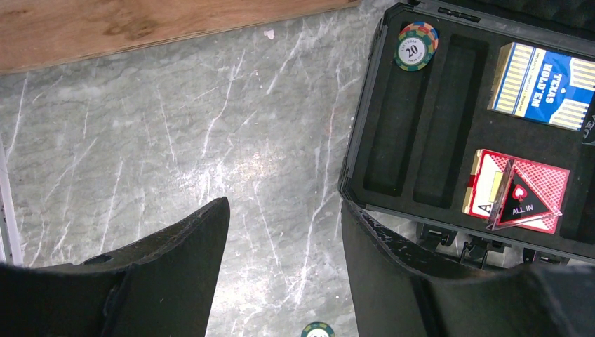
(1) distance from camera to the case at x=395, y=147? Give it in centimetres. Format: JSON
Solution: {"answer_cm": 32.3}
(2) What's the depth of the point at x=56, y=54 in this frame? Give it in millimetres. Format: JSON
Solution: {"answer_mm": 333}
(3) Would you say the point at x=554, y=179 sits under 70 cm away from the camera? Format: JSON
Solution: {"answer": true}
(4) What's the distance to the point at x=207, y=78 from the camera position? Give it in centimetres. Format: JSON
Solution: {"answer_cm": 34.9}
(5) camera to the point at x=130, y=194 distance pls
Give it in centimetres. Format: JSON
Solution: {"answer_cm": 34.9}
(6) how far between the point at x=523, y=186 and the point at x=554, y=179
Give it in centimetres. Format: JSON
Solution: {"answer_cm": 3.8}
